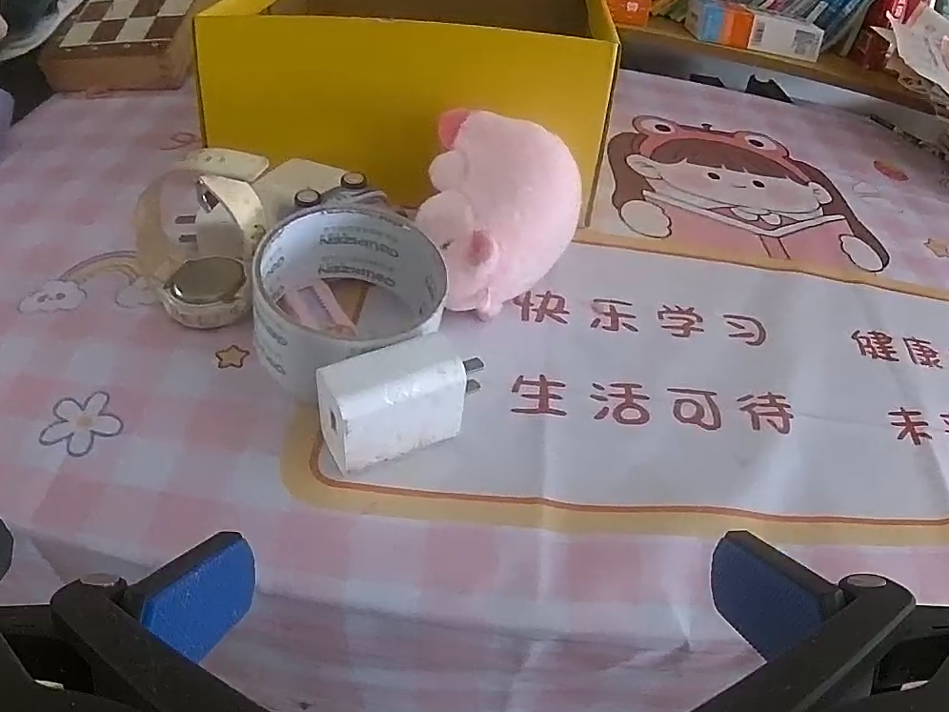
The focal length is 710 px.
> Suppose I flip the picture like a mirror. Where does the pink plush pig land relative to the cream watch: left or right?
left
> If you covered the half of the photo that does show the cream watch, which half would stay visible, right or left?
right
